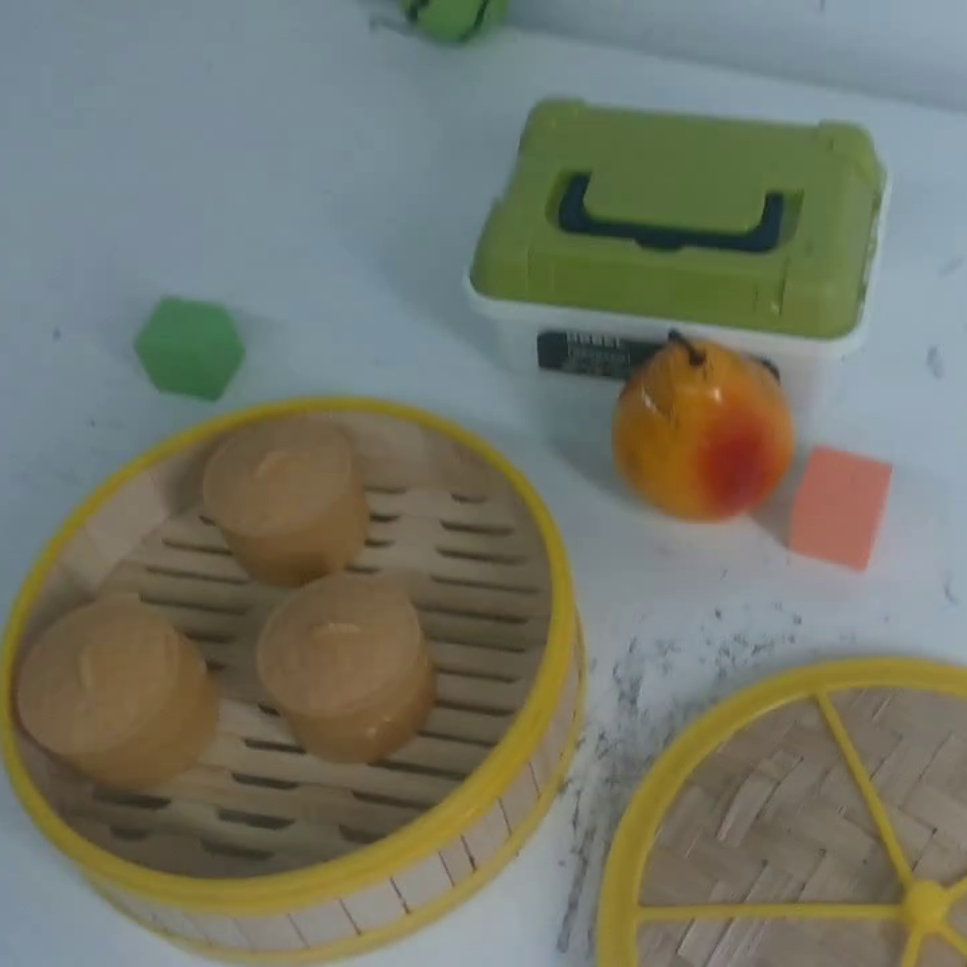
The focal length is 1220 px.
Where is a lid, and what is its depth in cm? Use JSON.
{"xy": [672, 216], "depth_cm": 57.3}
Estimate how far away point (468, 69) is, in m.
0.826
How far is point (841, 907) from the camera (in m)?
0.422
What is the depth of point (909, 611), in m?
0.536
